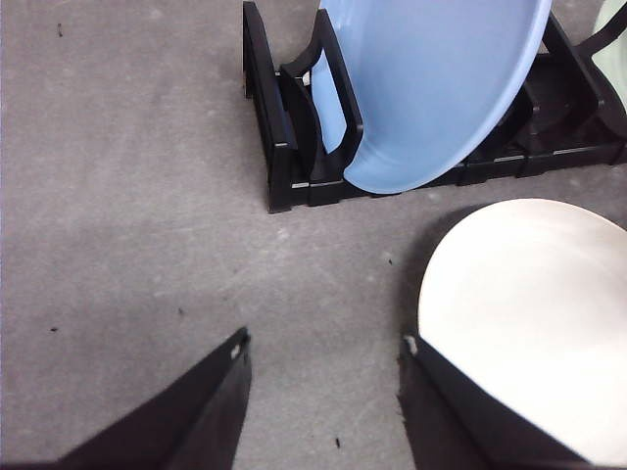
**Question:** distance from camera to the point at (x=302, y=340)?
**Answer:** I'd estimate 11.4 inches.

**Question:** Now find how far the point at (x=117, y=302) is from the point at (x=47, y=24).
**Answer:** The distance is about 10.0 inches.

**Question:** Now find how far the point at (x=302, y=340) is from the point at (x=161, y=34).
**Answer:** Roughly 11.3 inches.

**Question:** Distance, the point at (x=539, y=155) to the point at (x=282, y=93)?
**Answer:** I'd say 8.2 inches.

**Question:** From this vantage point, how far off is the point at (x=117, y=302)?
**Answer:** I'd say 11.1 inches.

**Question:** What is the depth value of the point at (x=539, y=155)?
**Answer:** That's 13.9 inches.

